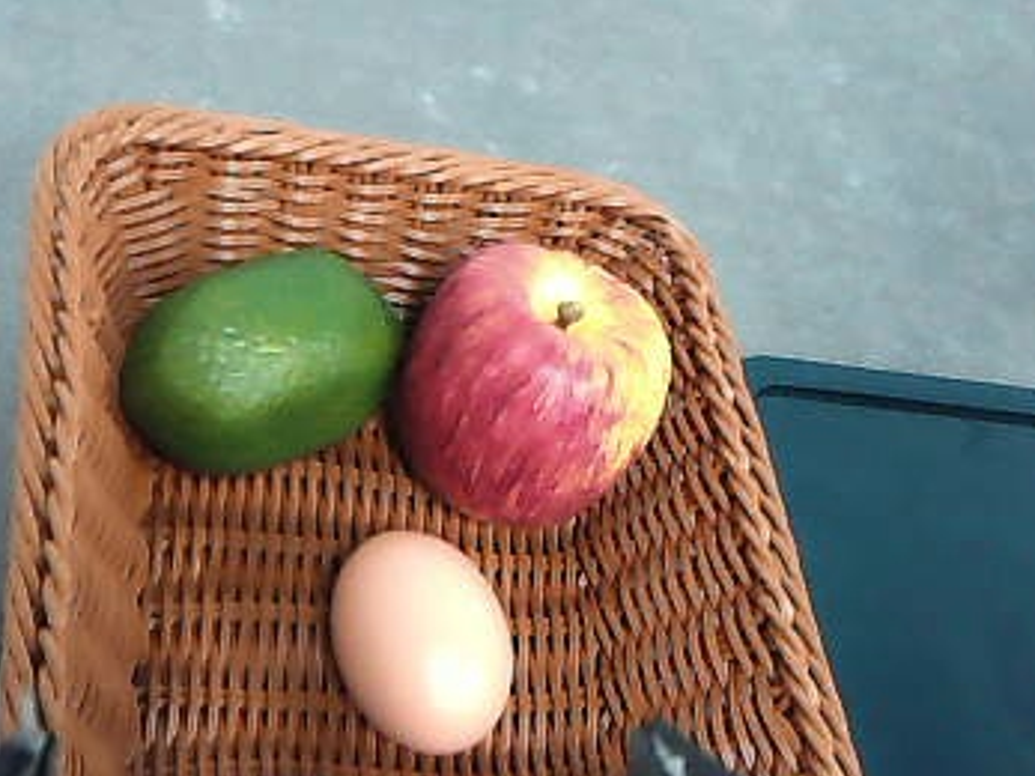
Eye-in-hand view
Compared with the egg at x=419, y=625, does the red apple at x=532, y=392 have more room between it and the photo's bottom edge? Yes
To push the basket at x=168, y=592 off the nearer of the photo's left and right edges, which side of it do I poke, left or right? Right
